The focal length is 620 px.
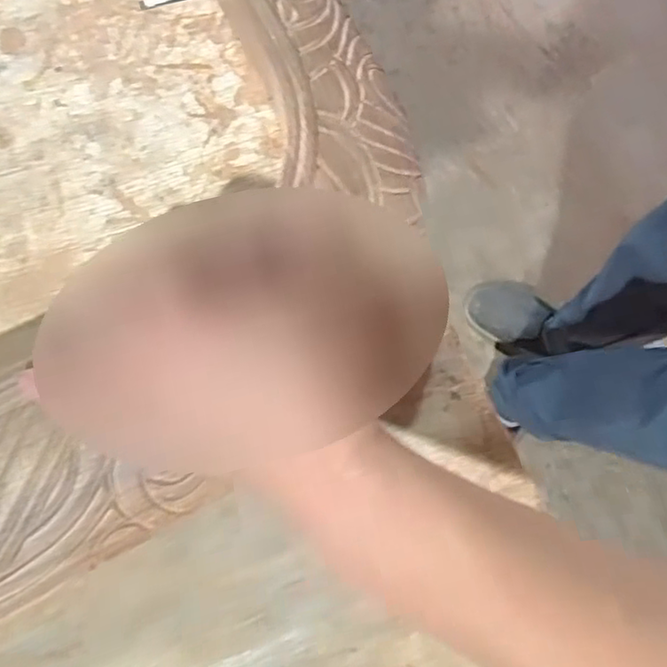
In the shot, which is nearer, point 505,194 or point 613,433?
point 613,433

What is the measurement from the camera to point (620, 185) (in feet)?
4.333

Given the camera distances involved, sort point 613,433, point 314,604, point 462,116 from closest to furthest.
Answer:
point 314,604 → point 613,433 → point 462,116

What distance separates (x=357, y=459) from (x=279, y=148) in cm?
20.0

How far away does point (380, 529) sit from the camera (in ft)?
0.752

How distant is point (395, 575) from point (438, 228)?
3.458 ft

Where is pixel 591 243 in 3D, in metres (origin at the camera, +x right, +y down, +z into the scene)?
(0.538, -0.199, 1.289)

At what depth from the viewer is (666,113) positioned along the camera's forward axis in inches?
52.27

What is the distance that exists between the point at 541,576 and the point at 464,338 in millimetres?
996

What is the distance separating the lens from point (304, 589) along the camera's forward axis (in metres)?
0.331

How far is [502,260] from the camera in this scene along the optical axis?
4.076ft

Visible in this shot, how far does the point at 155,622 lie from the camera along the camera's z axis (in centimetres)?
32.5

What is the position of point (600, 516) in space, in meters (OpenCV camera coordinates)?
(0.457, 0.298, 1.140)

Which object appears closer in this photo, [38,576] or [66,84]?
[38,576]

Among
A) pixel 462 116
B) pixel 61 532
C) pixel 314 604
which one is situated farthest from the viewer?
pixel 462 116

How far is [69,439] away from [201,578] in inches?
3.79

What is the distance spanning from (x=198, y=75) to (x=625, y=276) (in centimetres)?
63.7

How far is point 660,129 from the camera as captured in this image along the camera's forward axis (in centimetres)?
132.9

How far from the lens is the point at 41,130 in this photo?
34.8 centimetres

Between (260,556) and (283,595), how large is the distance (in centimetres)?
2.1

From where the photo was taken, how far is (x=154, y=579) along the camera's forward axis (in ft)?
1.072

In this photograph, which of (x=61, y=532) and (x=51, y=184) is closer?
(x=61, y=532)

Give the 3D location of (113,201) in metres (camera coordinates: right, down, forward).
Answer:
(-0.126, -0.078, 0.346)
